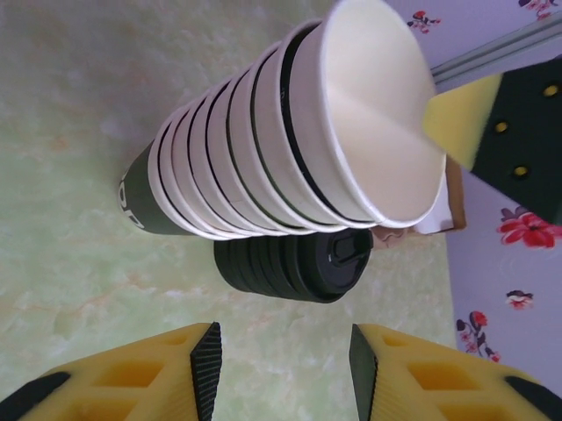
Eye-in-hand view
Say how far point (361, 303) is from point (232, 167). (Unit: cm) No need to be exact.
39
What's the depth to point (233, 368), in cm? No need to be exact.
33
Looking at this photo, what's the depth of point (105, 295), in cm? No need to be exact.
27
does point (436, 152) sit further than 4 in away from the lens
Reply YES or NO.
YES
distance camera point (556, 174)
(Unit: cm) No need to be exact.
12
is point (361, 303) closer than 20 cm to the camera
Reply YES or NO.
NO
